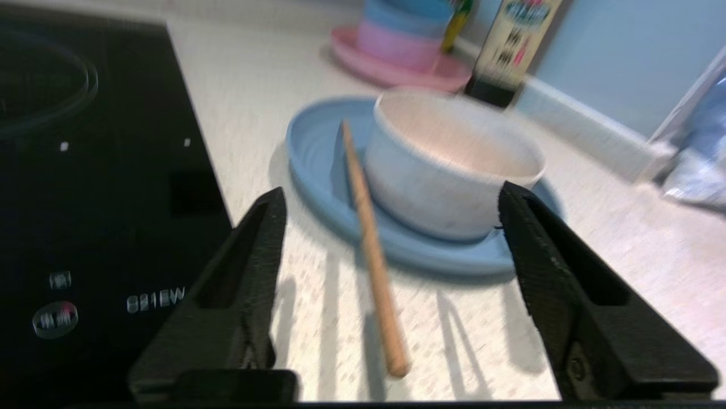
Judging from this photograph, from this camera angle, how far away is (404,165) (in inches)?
8.13

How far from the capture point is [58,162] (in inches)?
8.03

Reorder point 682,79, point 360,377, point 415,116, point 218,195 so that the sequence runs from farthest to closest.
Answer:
point 682,79 → point 415,116 → point 218,195 → point 360,377

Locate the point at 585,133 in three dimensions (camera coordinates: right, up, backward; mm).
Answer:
(282, 96, -456)

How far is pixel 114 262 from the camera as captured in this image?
0.528ft

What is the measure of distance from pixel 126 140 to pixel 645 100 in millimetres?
511

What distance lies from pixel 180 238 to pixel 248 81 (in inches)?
9.58

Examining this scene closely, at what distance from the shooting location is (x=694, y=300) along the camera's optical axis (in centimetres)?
26.3

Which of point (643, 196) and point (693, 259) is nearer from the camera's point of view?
point (693, 259)

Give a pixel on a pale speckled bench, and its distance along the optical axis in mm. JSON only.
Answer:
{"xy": [256, 91], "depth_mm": 359}

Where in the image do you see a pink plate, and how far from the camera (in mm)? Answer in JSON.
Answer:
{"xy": [351, 53], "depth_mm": 448}

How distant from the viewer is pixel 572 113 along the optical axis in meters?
0.465

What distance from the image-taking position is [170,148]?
23.8 centimetres

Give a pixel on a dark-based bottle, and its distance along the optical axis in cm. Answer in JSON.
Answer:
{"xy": [514, 45], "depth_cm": 46.3}

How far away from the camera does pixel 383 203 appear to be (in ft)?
0.781

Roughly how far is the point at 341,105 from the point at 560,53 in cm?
35.1

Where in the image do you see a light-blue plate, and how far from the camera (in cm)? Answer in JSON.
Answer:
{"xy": [317, 142], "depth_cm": 28.2}

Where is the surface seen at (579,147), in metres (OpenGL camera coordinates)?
(0.279, 0.079, -0.463)

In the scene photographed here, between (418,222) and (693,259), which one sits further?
(693,259)

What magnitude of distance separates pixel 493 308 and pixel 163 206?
0.188 meters

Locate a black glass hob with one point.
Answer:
(97,187)

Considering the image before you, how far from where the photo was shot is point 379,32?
1.466 ft
